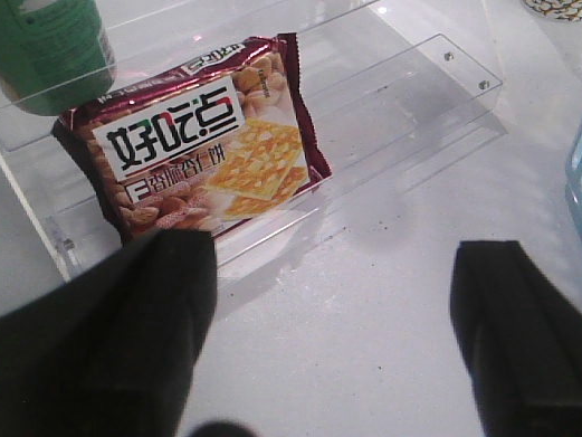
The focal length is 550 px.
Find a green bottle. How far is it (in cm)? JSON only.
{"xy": [45, 36], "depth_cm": 28.3}
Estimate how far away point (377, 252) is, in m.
0.388
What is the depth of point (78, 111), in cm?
29.3
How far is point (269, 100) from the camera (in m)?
0.342
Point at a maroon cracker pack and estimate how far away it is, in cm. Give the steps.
Location: (206, 144)
Edges: (96, 192), (303, 106)
Size in the image = √((303 − 96)² + (192 − 106)²) = 224 px
Physical size ≈ 13.4 cm
Distance = focal length × physical size ÷ size in the image = 550 × 13.4 ÷ 224 = 32.9 cm
